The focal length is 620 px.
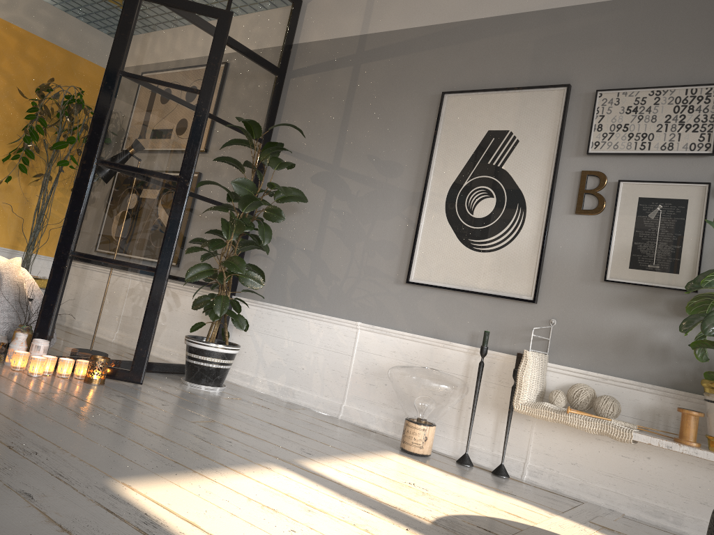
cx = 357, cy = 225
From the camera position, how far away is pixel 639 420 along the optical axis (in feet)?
9.43

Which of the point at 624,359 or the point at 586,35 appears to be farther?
the point at 586,35

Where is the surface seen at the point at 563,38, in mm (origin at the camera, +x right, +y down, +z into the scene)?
(1187, -1077, 3553)

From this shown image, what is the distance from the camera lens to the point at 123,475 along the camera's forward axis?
1.95 metres

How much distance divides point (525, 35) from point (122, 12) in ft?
7.98

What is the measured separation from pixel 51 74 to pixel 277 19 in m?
2.70

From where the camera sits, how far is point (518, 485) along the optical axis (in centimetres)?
296

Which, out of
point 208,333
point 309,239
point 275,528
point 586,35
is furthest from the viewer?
point 309,239

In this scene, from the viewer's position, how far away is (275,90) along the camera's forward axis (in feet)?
15.7

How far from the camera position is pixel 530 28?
12.1ft

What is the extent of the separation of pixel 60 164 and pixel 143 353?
249 cm

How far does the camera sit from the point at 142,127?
12.1ft

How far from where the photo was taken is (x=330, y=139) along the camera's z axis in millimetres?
4422

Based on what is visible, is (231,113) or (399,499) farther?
(231,113)

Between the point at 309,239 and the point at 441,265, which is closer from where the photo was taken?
the point at 441,265

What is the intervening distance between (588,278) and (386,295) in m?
1.22

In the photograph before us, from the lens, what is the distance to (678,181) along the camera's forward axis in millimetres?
3021

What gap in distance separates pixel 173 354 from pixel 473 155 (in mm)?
2397

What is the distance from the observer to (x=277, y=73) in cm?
478

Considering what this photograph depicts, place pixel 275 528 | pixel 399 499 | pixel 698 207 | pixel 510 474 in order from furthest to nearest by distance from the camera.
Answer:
pixel 510 474, pixel 698 207, pixel 399 499, pixel 275 528

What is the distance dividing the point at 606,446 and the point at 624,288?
2.50 feet

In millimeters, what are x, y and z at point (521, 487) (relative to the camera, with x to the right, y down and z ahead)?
(784, 1246, 2932)

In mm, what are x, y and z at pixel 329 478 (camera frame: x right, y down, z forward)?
(-107, 985, 2402)
